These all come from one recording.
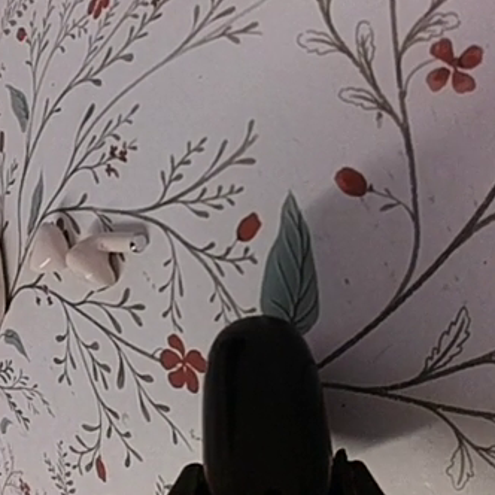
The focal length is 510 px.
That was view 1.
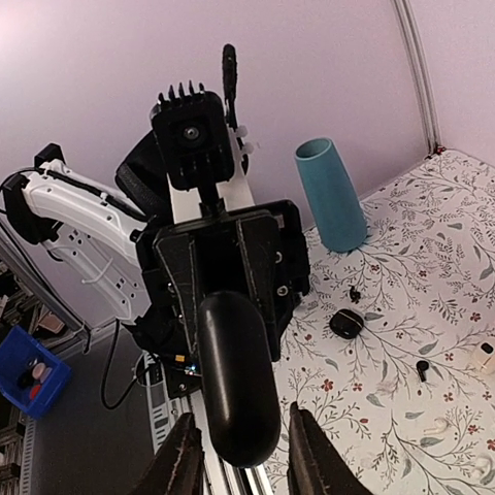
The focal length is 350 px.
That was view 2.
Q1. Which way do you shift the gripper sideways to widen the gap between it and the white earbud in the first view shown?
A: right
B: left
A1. A: right

